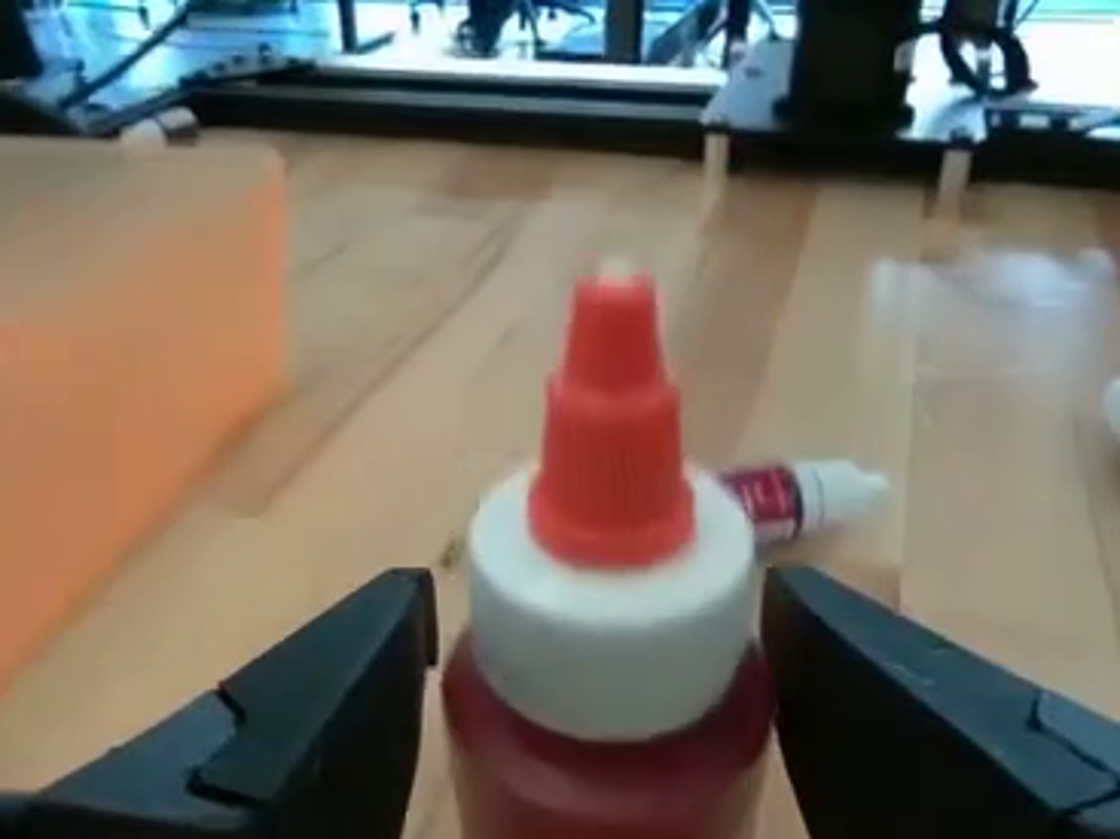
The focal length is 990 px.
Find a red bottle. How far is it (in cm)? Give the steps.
Location: (608, 697)
Opposite edges: (471, 628), (752, 628)
Span in pixels = 752 - 471 = 281 px
Physical span ≈ 2.5 cm
Depth = focal length · physical span / span in pixels = 990 · 2.5 / 281 = 8.8 cm
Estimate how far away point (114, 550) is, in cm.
23.9
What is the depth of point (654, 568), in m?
0.084
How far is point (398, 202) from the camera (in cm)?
45.1
